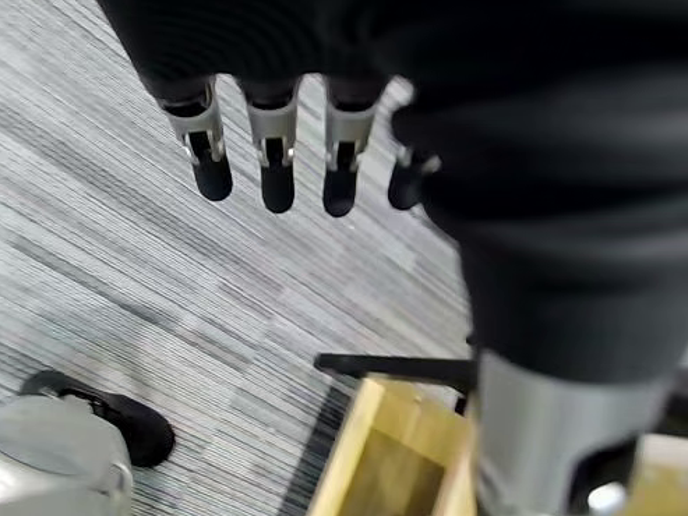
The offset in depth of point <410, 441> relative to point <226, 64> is 486 millimetres.
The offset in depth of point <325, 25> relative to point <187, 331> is -509 millimetres.
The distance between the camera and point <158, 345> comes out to 551 millimetres.
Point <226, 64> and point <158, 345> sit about 535 millimetres from each other.
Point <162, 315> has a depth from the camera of 560 millimetres.
